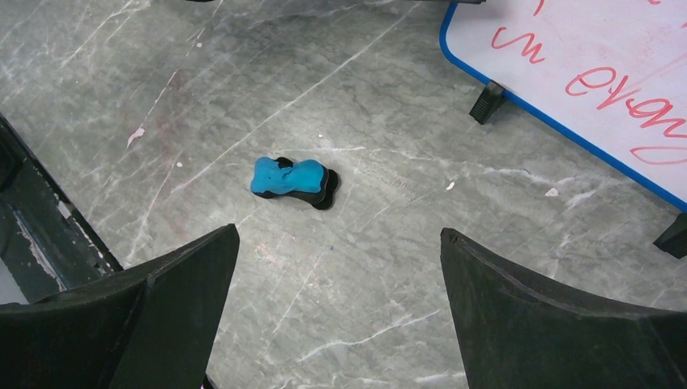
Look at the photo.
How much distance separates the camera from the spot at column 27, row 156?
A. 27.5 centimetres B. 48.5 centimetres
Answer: B
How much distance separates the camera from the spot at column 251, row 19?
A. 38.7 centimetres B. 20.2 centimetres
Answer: A
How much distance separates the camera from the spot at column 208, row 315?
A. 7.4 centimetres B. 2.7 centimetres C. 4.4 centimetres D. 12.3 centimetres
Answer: D
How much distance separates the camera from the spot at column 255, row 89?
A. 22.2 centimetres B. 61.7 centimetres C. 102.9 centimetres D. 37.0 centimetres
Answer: D
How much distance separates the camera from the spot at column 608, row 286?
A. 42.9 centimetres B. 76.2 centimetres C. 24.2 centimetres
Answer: C
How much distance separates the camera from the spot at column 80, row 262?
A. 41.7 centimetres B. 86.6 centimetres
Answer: A
